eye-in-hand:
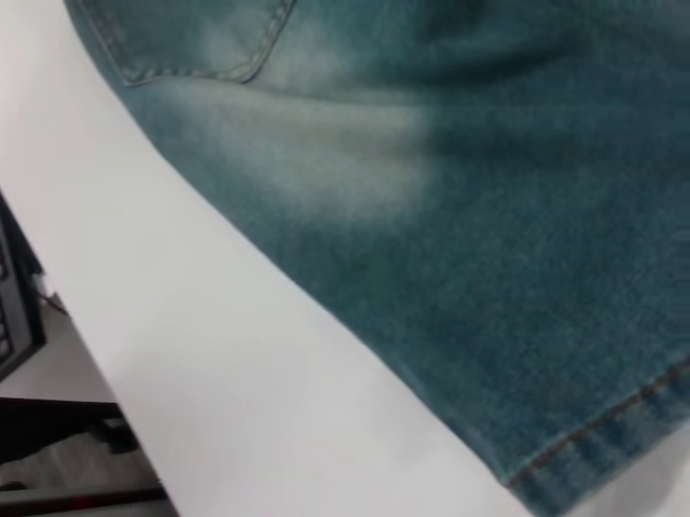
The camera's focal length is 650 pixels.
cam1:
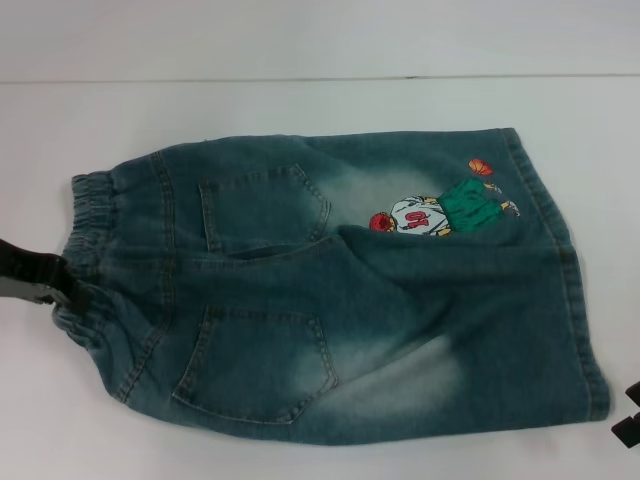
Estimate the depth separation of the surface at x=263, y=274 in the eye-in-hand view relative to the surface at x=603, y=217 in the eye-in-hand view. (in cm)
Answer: about 7 centimetres
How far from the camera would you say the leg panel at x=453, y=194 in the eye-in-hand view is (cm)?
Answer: about 26 centimetres
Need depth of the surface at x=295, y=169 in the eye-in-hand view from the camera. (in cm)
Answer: about 29 centimetres
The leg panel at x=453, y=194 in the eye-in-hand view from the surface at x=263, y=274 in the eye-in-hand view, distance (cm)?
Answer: about 9 centimetres
